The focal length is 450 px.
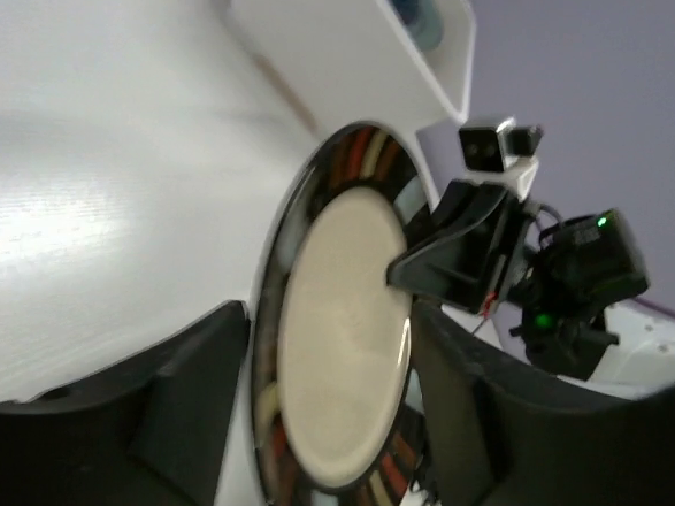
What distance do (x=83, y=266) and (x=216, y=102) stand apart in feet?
0.715

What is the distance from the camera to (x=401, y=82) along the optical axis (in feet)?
1.513

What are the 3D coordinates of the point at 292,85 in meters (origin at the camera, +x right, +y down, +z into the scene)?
(-0.051, -0.189, 0.513)

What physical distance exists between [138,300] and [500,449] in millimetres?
306

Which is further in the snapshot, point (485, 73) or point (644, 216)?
point (485, 73)

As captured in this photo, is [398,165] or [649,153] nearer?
[398,165]

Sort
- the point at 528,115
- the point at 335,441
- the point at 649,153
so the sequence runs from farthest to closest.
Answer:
the point at 528,115 → the point at 649,153 → the point at 335,441

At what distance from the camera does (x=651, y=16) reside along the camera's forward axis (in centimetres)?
62.3

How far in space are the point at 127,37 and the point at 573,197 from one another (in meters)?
0.661

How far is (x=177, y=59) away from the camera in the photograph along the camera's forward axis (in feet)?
1.377

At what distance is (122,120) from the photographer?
1.165 feet

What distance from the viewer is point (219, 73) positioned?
1.502ft

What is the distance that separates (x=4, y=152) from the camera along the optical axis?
28.3cm

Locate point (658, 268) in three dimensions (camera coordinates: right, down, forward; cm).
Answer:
(49.2, 2.4, 67.3)

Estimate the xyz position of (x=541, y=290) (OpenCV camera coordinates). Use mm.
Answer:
(176, 32, 385)

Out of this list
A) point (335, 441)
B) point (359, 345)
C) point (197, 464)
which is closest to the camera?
point (197, 464)

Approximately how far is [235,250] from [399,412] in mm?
208

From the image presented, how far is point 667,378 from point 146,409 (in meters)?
0.462

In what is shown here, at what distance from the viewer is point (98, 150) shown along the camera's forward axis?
332 millimetres

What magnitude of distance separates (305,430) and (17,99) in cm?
28.4

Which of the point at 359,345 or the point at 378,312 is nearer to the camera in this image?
the point at 359,345

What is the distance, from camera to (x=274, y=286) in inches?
6.32

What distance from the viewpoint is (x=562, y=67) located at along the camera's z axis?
0.693 meters
